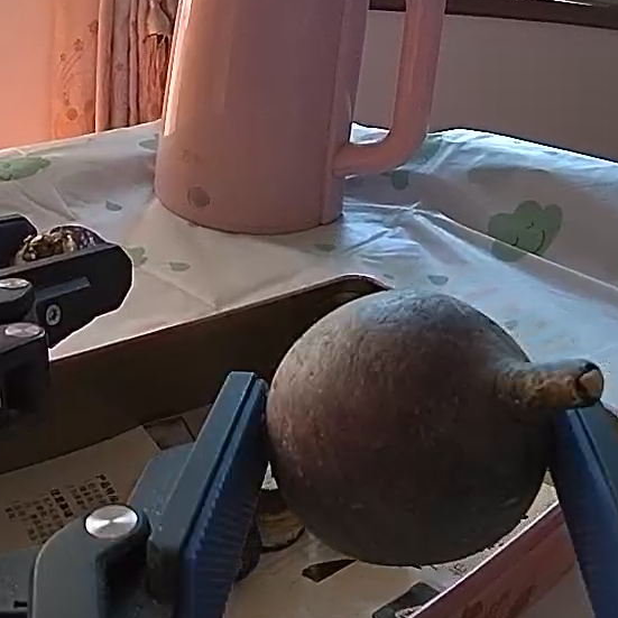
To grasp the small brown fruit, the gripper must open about 45 mm.
